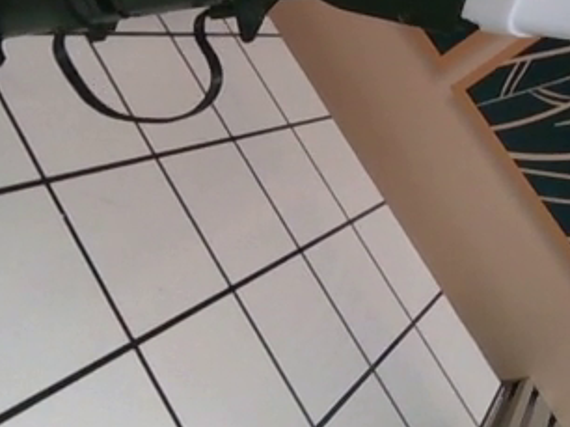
[INFO] camera depth of point x=516, y=345: 77.2 cm
[INFO] point x=34, y=27 distance from viewpoint: 27.2 cm
[INFO] point x=21, y=336 camera distance: 34.0 cm
[INFO] est. distance point x=189, y=69 to point x=516, y=345: 44.2 cm
[INFO] point x=189, y=69 observed depth: 57.5 cm
